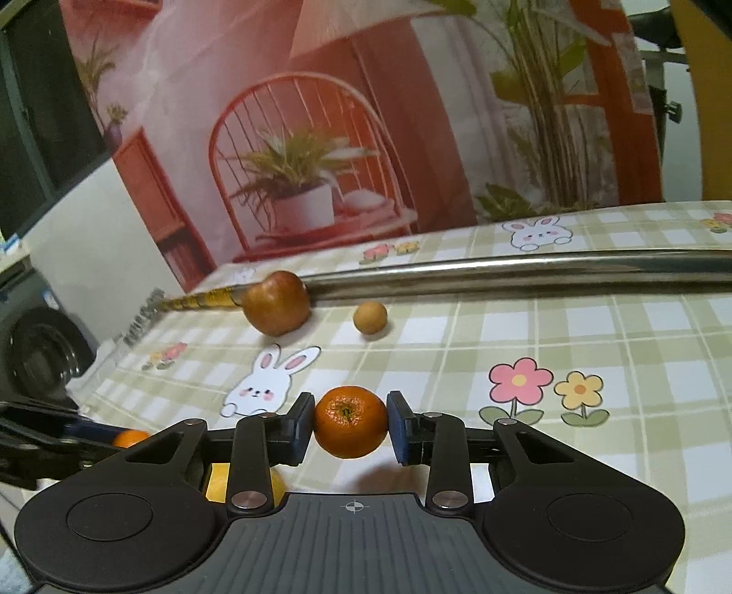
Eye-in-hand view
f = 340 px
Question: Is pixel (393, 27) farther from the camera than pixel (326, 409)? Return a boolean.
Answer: true

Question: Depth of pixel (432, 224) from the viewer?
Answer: 670mm

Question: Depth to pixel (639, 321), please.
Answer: 192mm

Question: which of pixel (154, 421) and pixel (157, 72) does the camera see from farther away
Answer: pixel (157, 72)

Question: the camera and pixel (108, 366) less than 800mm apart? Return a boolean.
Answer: false

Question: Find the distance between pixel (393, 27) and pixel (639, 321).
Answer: 574mm

